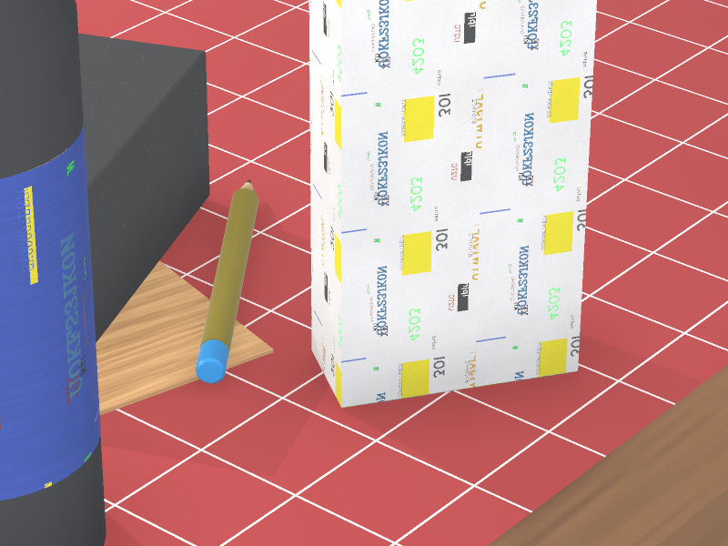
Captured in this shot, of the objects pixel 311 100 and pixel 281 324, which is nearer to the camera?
pixel 311 100

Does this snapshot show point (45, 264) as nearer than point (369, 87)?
Yes

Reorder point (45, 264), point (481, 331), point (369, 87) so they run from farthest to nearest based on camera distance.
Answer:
point (481, 331), point (369, 87), point (45, 264)

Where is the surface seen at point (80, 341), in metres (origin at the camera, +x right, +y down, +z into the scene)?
(-0.086, 0.021, 0.813)

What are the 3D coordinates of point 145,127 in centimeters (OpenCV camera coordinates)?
(-8.1, -5.3, 98.2)

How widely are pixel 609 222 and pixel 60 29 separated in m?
0.346

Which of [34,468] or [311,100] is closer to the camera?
[34,468]

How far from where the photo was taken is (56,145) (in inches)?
30.45

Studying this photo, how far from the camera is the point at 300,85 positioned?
3.793 feet

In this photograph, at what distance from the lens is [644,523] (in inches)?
16.28

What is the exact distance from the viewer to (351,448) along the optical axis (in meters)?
0.913

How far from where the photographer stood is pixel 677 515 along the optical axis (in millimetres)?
416

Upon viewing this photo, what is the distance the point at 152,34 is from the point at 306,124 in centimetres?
11.4

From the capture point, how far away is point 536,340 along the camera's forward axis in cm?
94.3

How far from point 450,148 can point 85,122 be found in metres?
0.157

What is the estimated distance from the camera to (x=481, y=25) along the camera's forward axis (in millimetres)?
875

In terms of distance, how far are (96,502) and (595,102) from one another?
1.234 feet

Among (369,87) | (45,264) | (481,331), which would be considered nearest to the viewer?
(45,264)

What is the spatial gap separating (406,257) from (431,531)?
3.87 inches

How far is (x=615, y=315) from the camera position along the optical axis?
38.97 inches

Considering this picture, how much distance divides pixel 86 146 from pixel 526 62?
17.4 centimetres

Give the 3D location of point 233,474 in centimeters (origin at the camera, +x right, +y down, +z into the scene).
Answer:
(-4.4, 6.8, 89.9)

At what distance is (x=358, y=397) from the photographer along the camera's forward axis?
93.3cm
